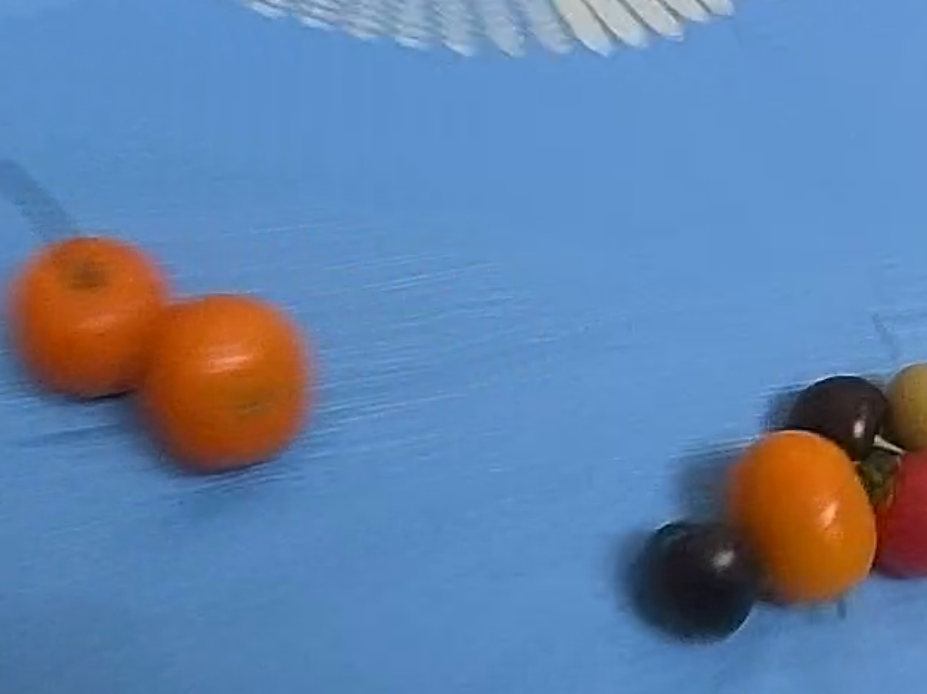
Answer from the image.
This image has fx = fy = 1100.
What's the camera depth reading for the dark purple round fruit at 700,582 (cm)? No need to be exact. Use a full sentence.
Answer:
Looking through the camera, the dark purple round fruit at 700,582 is about 23 centimetres away.
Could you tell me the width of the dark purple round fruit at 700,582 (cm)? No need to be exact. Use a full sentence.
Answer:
Measured across, the dark purple round fruit at 700,582 comes to 3 centimetres.
